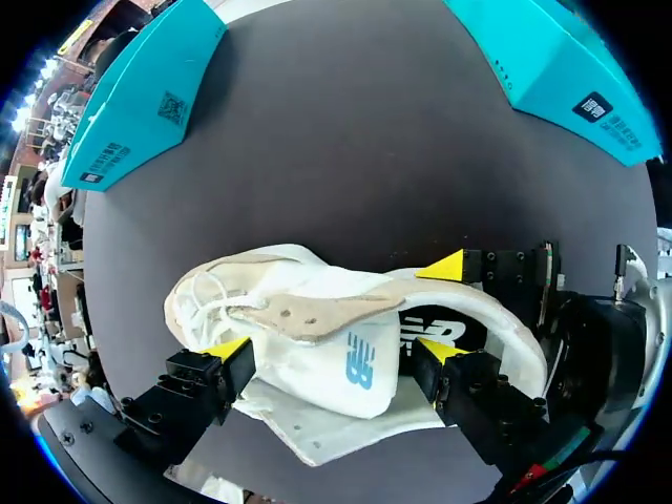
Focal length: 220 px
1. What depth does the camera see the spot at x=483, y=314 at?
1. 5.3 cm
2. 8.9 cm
2
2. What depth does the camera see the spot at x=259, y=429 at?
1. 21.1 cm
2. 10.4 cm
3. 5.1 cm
1
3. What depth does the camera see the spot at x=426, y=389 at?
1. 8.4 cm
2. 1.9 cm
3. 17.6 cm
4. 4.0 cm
1
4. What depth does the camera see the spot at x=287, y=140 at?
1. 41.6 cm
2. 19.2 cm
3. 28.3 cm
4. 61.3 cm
2
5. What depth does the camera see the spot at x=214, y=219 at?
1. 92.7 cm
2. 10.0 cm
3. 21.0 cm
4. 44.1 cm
3
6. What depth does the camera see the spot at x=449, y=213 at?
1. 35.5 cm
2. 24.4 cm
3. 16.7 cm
3
